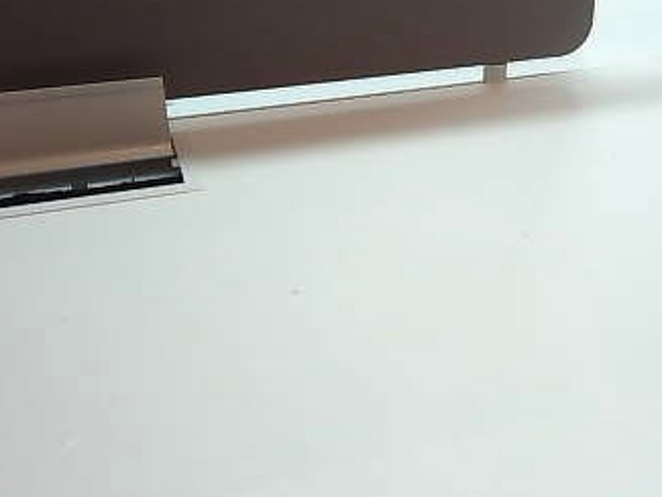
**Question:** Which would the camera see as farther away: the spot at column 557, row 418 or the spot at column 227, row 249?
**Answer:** the spot at column 227, row 249

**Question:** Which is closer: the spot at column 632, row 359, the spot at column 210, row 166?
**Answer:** the spot at column 632, row 359

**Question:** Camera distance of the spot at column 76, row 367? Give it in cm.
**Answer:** 52.9 centimeters

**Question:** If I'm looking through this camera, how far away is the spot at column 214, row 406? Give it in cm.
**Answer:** 49.0 centimeters

